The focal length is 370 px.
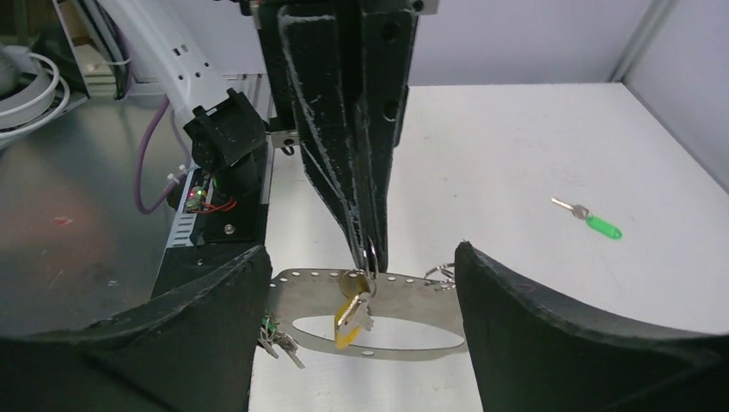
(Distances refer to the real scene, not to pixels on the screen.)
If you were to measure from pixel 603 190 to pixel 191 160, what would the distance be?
2.102 ft

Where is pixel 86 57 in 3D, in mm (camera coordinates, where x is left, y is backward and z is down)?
(493, -650, -269)

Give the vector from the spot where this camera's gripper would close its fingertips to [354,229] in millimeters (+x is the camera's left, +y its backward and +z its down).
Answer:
(4, -27, -8)

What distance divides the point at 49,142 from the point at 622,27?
1.050 meters

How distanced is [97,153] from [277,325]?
55.4 centimetres

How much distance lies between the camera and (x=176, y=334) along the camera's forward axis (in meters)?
0.075

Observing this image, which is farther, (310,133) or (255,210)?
(255,210)

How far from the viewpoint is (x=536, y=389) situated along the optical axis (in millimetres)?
78

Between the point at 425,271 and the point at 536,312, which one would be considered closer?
the point at 536,312

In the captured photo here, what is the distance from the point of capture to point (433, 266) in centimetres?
47.0

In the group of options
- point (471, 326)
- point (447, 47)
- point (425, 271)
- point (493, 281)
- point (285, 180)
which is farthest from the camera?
point (447, 47)

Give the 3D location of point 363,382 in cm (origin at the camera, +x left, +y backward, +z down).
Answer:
(0.2, -37.9, 17.8)

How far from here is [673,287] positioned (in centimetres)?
45.8

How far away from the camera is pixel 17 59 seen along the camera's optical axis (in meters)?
0.624

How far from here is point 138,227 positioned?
497mm

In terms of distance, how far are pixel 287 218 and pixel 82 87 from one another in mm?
469

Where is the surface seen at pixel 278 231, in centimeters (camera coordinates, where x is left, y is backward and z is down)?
(11.7, -49.9, 3.0)

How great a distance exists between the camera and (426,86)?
0.727 m

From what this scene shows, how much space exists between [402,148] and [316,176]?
0.425m

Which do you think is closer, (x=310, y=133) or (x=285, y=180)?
(x=310, y=133)

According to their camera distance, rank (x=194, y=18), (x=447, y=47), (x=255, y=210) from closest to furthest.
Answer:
(x=255, y=210), (x=194, y=18), (x=447, y=47)

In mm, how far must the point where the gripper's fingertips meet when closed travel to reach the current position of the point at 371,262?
33

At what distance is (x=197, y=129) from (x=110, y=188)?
0.725 ft

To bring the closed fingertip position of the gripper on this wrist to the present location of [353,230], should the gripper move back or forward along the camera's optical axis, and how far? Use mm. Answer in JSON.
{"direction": "forward", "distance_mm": 27}

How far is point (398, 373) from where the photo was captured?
0.384m

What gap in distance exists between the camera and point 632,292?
17.81 inches

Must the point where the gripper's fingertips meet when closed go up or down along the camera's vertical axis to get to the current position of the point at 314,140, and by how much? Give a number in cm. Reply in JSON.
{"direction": "up", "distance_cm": 5.1}
